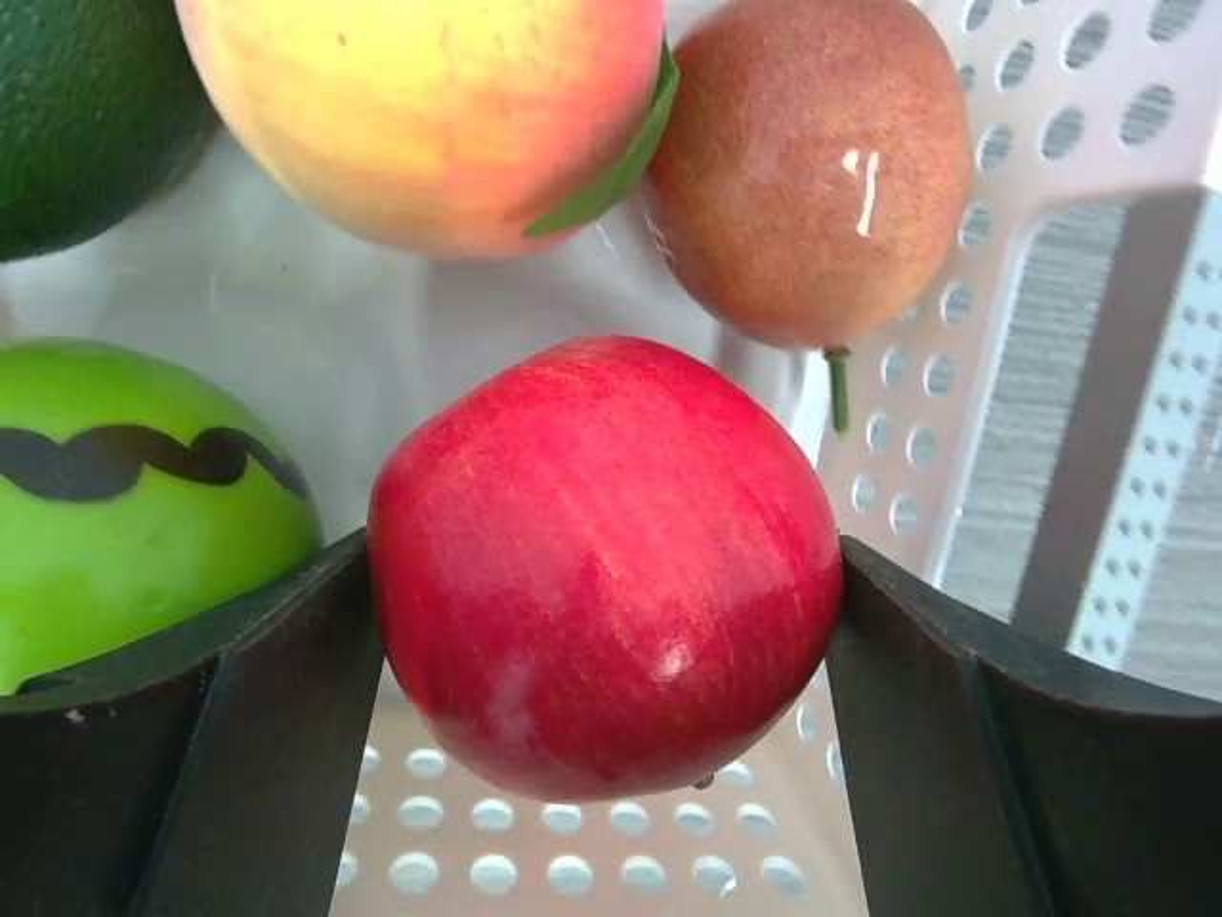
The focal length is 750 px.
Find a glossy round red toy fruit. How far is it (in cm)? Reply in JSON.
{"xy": [575, 497], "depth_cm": 10.1}
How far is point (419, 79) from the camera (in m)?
0.092
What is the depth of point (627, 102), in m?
0.103
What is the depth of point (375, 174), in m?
0.101
